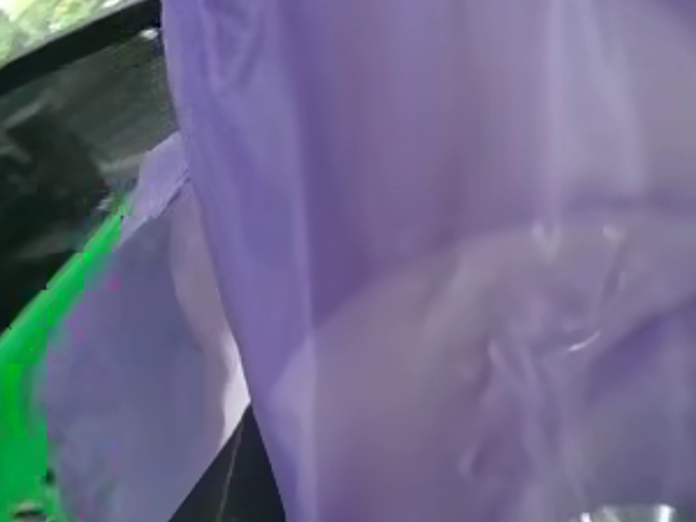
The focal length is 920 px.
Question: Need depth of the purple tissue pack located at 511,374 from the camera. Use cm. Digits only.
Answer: 6.1

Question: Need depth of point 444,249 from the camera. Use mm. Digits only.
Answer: 64

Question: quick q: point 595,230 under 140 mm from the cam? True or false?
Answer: True

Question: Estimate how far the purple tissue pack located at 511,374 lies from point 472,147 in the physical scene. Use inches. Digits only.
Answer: 0.6

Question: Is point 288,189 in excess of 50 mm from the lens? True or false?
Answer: True

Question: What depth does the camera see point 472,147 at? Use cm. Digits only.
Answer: 6.5

